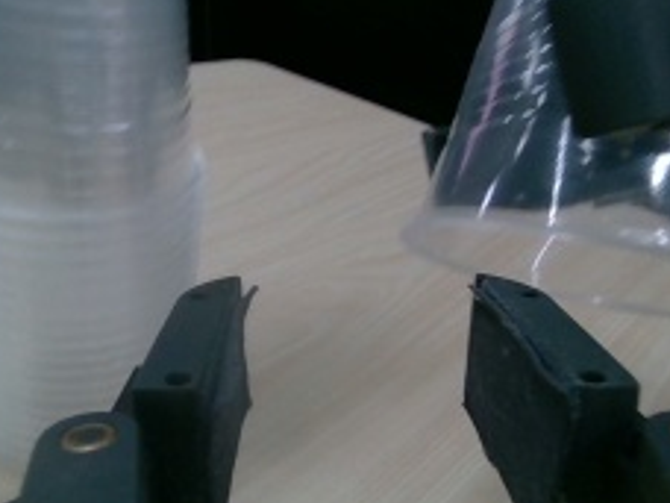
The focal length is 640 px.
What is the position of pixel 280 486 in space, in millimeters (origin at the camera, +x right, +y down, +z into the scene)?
(-17, 75, 200)

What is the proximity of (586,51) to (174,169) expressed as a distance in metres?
0.100

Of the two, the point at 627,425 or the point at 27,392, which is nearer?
the point at 627,425

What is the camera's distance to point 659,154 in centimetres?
9.9

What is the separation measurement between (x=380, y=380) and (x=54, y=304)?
0.460ft

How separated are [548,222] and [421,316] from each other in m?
0.205

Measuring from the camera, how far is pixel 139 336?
0.170m

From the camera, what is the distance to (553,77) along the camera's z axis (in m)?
0.105

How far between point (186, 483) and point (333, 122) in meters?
0.492

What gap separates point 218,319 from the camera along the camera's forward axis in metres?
0.089

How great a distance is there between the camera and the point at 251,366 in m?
0.248

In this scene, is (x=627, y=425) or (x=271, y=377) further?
(x=271, y=377)

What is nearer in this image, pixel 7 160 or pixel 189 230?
pixel 7 160

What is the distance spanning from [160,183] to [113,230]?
0.017 metres

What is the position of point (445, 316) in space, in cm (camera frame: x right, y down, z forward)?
(5.2, 3.1, 30.8)

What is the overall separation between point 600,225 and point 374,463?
0.465ft

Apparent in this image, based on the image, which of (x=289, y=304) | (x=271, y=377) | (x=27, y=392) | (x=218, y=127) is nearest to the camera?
(x=27, y=392)

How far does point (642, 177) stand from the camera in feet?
0.325

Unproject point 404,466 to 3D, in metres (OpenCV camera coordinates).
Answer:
(0.024, 0.074, 0.217)

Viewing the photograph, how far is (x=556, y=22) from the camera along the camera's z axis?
0.101m

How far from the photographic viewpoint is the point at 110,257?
153 mm

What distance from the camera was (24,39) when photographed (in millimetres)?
127

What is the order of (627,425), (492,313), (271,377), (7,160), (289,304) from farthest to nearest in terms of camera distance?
1. (289,304)
2. (271,377)
3. (7,160)
4. (492,313)
5. (627,425)
